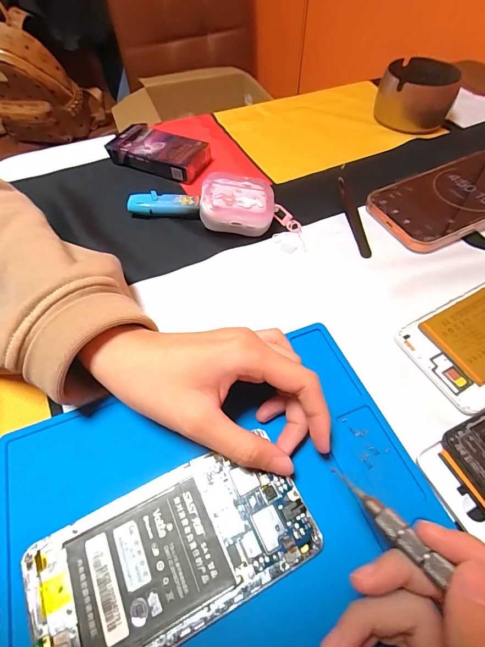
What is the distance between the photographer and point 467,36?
51.50 inches

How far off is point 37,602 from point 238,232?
0.912 feet

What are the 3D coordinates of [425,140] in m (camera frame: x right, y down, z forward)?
(0.212, -0.212, 0.404)

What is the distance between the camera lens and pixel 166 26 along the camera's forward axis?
0.992 m

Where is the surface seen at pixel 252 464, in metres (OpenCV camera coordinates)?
(0.005, 0.073, 0.182)

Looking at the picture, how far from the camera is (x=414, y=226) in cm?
30.9

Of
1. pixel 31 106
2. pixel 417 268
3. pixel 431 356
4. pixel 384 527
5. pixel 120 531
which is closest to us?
pixel 384 527

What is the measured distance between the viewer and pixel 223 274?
30.7cm

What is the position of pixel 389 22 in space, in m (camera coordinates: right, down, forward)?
(0.536, -1.102, 1.275)

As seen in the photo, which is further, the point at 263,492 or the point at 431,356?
the point at 431,356

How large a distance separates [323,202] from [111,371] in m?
0.254

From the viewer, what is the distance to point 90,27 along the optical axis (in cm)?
101.2

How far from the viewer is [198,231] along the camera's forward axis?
1.056 feet

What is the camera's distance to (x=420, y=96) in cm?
39.4

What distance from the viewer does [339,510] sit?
0.193m

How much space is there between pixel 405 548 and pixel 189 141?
1.278 ft

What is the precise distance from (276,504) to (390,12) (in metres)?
1.712

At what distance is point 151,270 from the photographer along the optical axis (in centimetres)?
29.4

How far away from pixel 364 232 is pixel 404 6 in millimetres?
1454

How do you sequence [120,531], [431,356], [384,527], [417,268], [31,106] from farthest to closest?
[31,106] > [417,268] > [431,356] > [120,531] > [384,527]

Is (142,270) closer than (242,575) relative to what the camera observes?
No

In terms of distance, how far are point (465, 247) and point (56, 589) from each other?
1.215 ft
